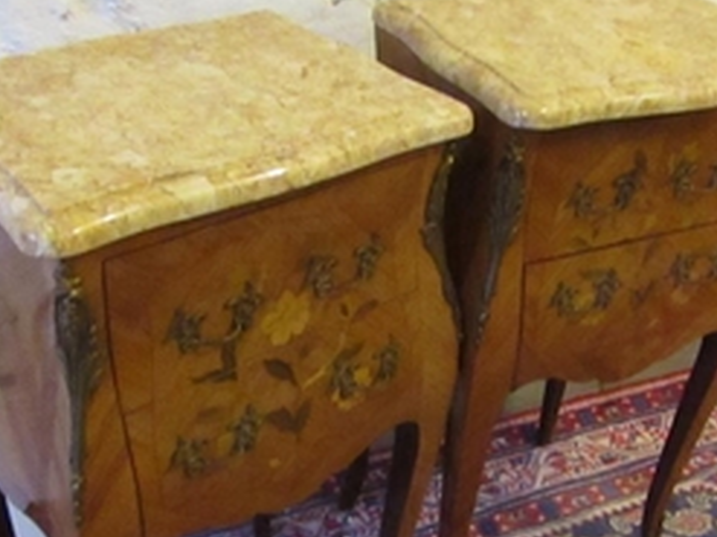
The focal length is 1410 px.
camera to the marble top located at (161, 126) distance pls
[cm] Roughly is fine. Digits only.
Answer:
116
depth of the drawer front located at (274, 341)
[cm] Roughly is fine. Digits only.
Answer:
121
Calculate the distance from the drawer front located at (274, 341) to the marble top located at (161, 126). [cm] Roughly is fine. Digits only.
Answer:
20
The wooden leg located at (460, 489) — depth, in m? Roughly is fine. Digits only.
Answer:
1.53
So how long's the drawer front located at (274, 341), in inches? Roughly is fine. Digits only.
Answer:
14
